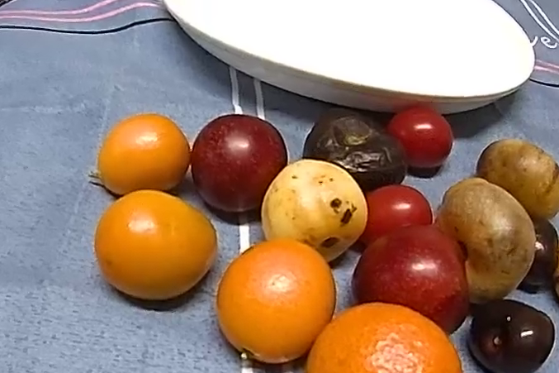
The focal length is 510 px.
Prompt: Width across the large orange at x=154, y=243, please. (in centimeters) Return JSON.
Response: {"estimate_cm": 3.9}

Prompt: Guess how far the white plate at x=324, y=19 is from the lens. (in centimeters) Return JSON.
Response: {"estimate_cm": 33.3}

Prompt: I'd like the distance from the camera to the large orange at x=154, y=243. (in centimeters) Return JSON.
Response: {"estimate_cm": 15.9}

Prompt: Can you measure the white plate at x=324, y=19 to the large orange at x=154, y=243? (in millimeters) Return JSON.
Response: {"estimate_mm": 253}

